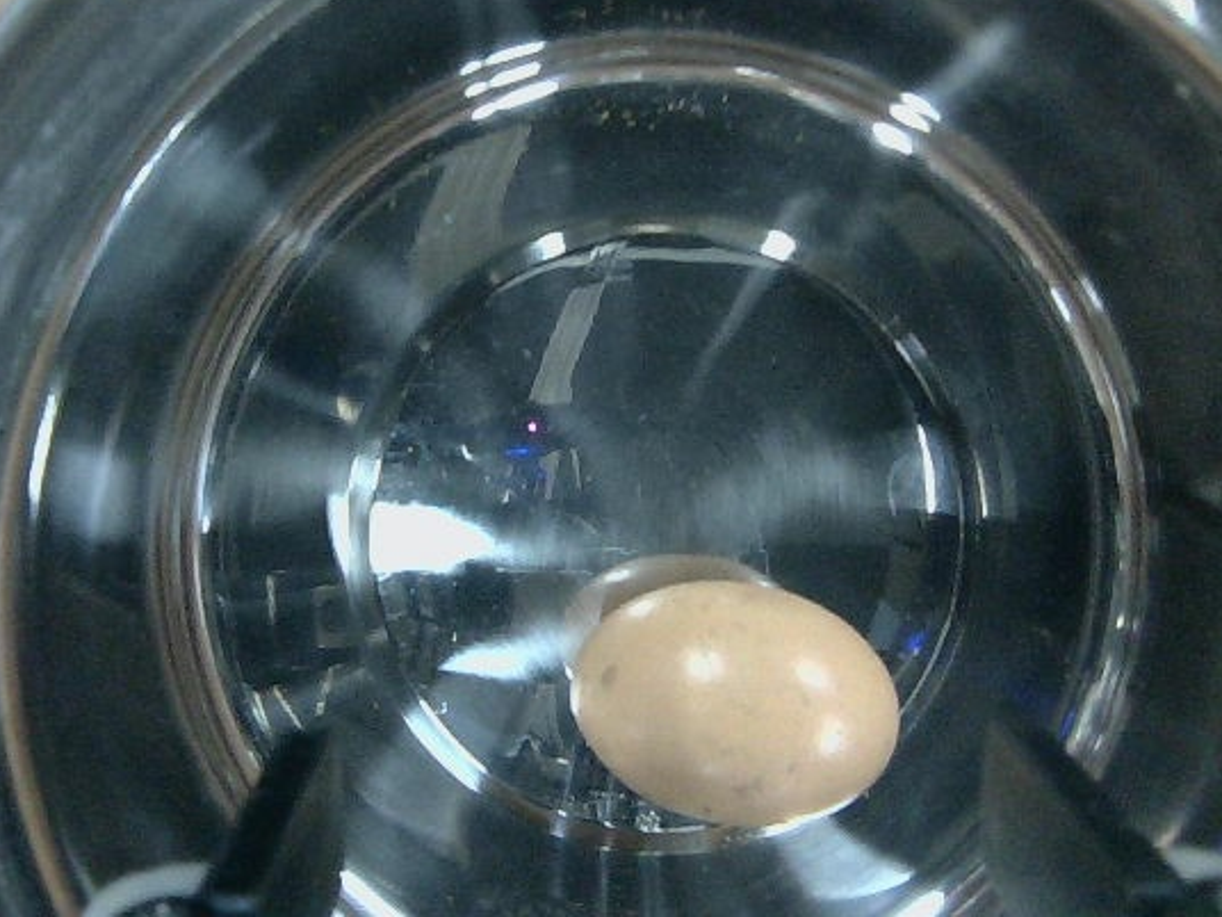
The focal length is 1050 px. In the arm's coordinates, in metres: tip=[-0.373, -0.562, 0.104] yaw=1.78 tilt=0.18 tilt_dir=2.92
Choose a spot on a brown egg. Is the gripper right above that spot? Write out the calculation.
Brown egg: at (735, 701)
Going straight down, the gripper lands at: (628, 703)
Offset right in the image ≈ 0.018 m
Offset up in the image ≈ 0.002 m
Image right, in the arm's axes = (cos(yaw), sin(yaw)) = (cos(1.78), sin(1.78)) = (-0.208, 0.978)
Image up, in the arm's axes = (-sin(yaw), cos(yaw)) = (-0.978, -0.208)
Move = offset right × image right + offset up × image up = 0.018 × (-0.208, 0.978) + 0.002 × (-0.978, -0.208) = (-0.006, 0.017) m
Goal = tip + move = (-0.373, -0.562) + (-0.006, 0.017) = (-0.379, -0.545) m
Distance to move = √((-0.006)² + 0.017²) = 0.018 m
Lined up (within 0.02 m)? 0.018 < 0.02, so yes
